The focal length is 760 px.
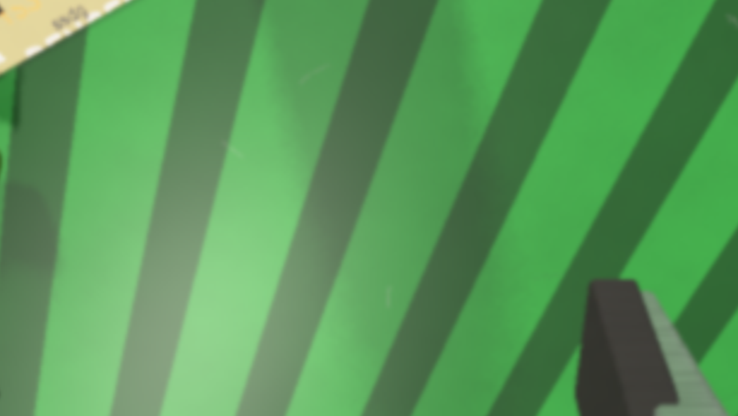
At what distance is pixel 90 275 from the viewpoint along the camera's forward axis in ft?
0.755

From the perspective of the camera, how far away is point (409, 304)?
0.231 meters

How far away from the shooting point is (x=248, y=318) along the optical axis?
23.7cm

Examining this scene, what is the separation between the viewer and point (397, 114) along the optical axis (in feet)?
0.637

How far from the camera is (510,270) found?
22.2 cm
